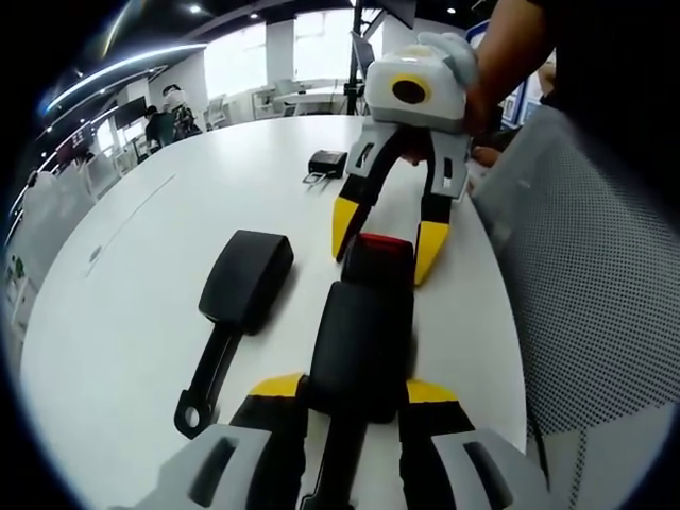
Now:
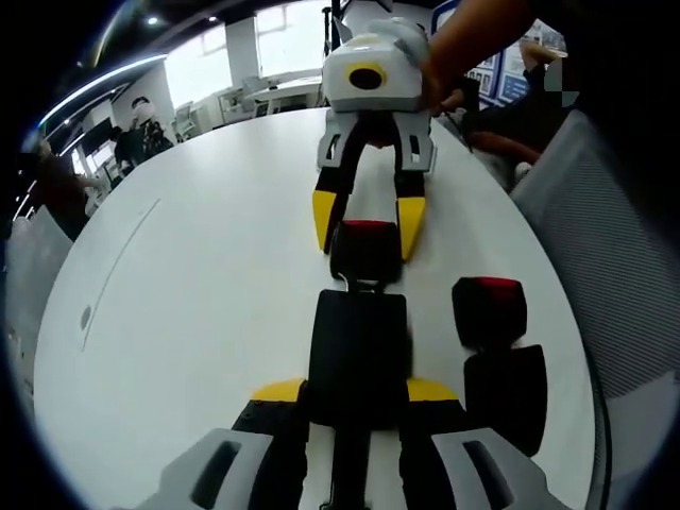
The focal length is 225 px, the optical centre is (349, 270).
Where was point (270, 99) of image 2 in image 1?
[298, 103]
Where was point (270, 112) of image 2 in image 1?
[297, 114]
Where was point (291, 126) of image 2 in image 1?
[295, 129]
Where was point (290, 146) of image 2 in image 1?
[285, 144]
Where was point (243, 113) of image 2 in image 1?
[274, 112]
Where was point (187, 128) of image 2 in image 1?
[218, 119]
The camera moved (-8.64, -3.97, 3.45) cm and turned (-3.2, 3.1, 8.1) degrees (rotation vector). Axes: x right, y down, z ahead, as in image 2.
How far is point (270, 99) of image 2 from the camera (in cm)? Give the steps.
Same point in image 1: (298, 103)
Lens distortion: too large to triangulate
Estimated depth ≈ 151.2 cm
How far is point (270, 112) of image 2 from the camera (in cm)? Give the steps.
Same point in image 1: (297, 114)
Lens distortion: too large to triangulate
Estimated depth ≈ 165.1 cm
